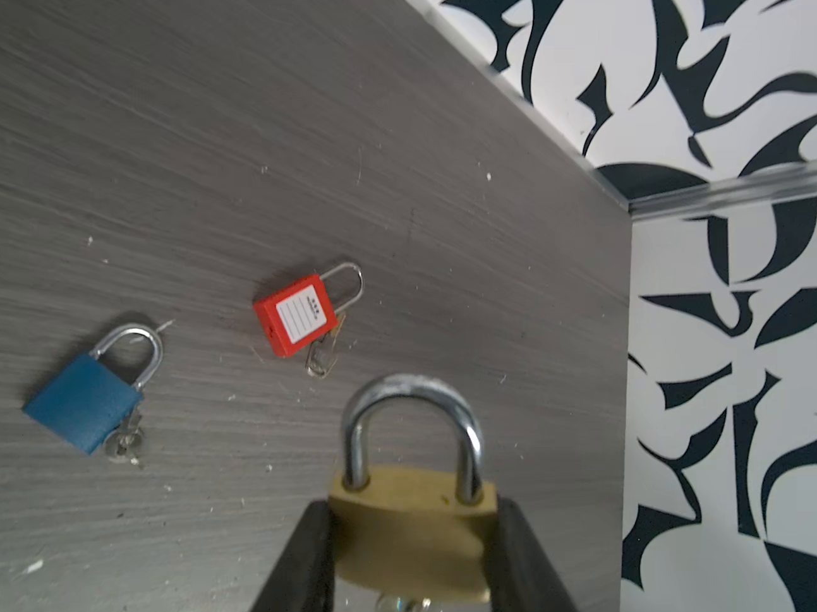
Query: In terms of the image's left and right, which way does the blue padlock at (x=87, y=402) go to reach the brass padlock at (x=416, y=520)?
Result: right
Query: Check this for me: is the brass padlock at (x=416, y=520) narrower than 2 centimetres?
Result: no
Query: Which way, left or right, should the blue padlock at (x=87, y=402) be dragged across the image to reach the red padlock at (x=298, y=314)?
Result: right
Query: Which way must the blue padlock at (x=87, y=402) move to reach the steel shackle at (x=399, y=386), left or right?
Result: right
